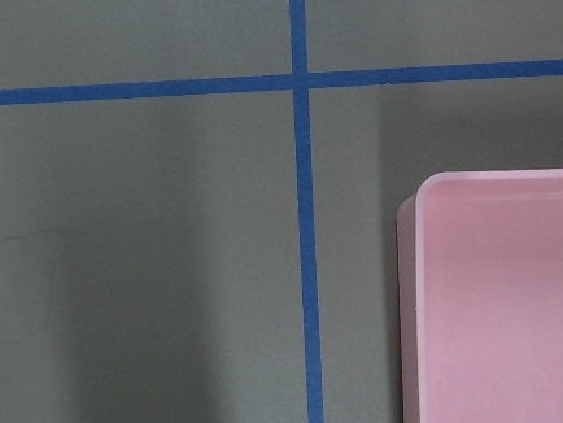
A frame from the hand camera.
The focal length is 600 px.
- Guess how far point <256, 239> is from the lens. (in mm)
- ~388 mm
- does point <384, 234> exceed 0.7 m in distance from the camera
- No
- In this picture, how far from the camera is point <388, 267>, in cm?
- ~38.6 cm
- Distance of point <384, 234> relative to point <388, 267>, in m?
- ~0.022 m
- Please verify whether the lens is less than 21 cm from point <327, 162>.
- No
